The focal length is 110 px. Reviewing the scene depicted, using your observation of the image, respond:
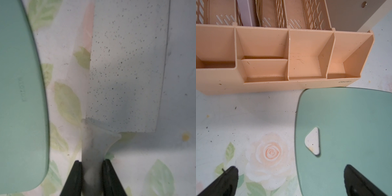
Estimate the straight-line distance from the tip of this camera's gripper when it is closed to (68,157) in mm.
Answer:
43

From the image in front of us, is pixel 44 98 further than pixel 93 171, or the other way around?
pixel 44 98

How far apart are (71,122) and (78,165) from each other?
51 mm

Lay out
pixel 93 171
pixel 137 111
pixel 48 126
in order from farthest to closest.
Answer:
pixel 48 126
pixel 137 111
pixel 93 171

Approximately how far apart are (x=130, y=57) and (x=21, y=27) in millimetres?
110

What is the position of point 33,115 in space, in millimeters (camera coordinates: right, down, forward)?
(-72, 19, 117)

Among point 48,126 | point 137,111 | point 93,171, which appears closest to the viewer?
point 93,171

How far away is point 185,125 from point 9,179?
0.697 ft

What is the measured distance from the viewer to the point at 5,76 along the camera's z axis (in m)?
0.110

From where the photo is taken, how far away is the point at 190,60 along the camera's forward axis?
0.368ft

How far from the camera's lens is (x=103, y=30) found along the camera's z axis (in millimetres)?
92

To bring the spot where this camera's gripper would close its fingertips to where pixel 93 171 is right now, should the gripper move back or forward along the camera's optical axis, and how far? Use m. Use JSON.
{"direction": "back", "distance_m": 0.019}

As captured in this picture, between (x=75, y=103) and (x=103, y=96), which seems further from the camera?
(x=75, y=103)

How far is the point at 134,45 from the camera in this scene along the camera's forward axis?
95mm

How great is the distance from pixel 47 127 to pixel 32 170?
0.056 metres

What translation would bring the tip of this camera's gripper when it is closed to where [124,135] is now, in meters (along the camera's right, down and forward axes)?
(0.037, -0.014, 0.027)

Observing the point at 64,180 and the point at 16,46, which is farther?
the point at 64,180

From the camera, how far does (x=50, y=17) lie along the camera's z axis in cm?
10.5

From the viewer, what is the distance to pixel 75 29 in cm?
10.7

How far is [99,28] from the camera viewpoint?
9.2 cm

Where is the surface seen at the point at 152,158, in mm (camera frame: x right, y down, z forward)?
(58, 62, 126)

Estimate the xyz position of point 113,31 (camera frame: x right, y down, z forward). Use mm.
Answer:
(12, -51, 93)

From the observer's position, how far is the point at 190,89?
0.116 metres

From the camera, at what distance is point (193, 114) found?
12.0 centimetres

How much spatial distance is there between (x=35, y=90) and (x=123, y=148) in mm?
112

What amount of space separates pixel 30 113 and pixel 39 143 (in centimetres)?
3.5

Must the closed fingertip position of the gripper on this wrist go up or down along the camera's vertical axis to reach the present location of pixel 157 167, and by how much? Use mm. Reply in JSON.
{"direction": "down", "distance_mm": 19}
